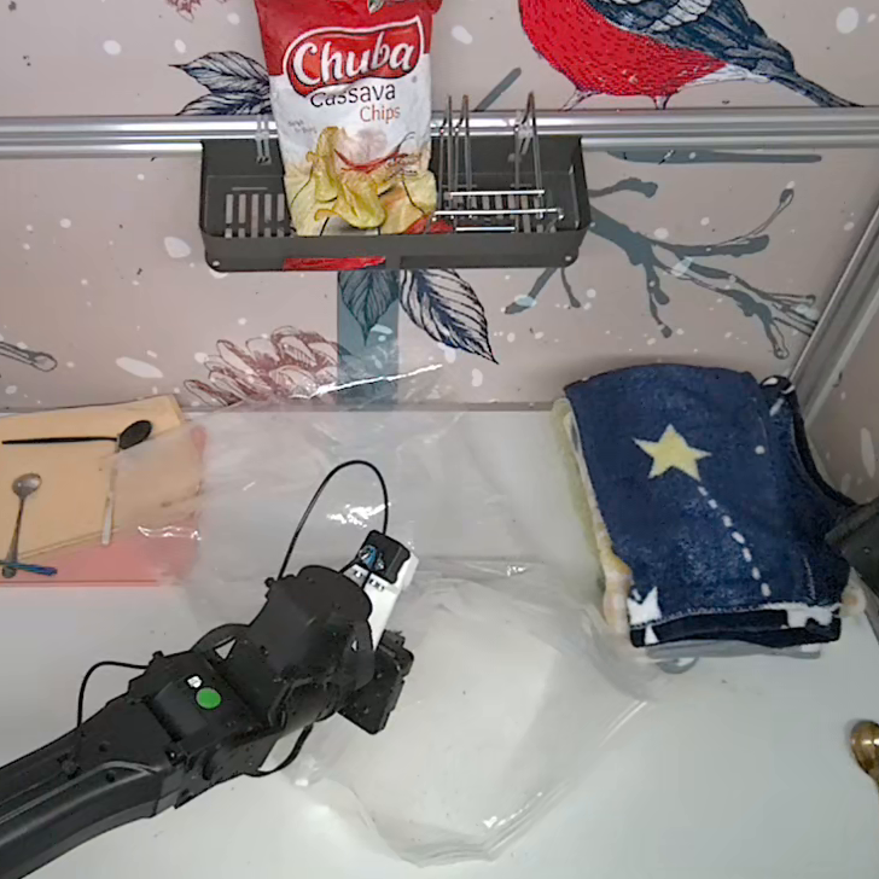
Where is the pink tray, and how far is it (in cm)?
(99, 490), 114.6 cm
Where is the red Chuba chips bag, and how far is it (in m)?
(350, 88), 0.831 m
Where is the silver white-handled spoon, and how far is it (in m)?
(116, 454), 1.166 m
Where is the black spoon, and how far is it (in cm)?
(133, 434), 120.3 cm
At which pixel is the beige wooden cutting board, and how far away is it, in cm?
(104, 469), 116.7 cm
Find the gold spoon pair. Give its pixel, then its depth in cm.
(869, 744), 89.9 cm
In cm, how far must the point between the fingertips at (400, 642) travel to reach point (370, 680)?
10.1
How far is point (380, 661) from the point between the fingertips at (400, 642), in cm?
10.5
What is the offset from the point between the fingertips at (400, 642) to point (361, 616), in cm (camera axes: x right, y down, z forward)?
-4.0, -5.3, -19.4
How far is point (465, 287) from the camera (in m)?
1.166
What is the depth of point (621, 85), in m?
0.956
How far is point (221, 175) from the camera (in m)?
0.949
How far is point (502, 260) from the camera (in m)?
0.939
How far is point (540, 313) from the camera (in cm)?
118.7
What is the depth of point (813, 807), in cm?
87.7
